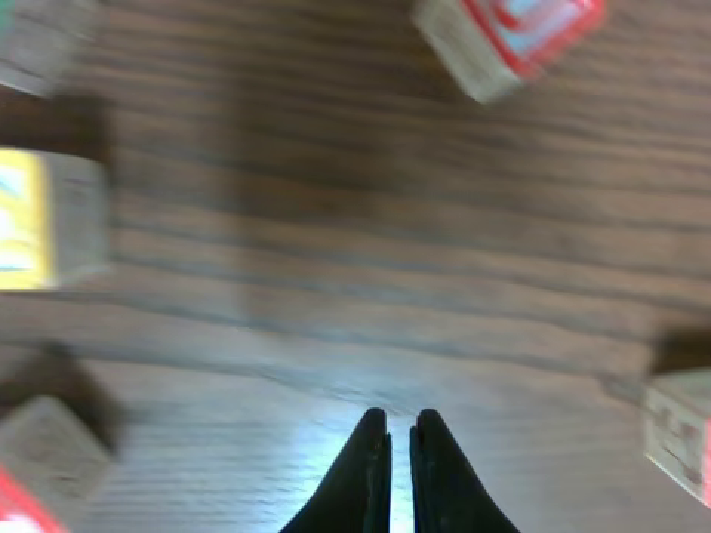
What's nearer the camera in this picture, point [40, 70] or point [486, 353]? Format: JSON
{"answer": "point [40, 70]"}
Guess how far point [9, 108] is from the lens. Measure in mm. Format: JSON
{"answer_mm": 134}
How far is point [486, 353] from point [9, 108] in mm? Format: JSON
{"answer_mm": 152}
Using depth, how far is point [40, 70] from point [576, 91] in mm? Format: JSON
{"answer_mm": 147}
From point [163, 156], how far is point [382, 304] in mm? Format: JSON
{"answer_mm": 75}
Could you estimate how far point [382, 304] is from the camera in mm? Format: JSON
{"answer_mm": 148}
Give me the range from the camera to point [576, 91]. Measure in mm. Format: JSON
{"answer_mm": 143}
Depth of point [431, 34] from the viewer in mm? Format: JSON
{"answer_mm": 134}
